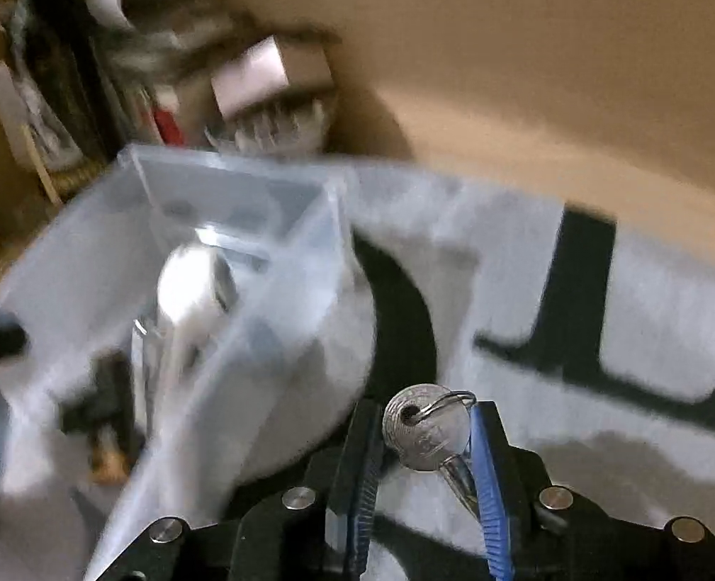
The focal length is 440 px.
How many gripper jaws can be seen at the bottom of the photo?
Two jaws.
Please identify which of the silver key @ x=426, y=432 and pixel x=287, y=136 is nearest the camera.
It looks like the silver key @ x=426, y=432 is nearer.
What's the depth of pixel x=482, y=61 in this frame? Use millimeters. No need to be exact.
The camera is 299 mm from pixel x=482, y=61.
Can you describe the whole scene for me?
A black gripper with blue pads holds a small silver key on a ring above a light grey cloth with large black markings. To the left is a clear plastic bin with a few items in it, including something white and rounded. Blurry clutter sits in the background, next to a plain tan surface.
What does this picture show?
A robotic-style gripper is holding a silver key beside a clear plastic bin on a grey and black cloth.
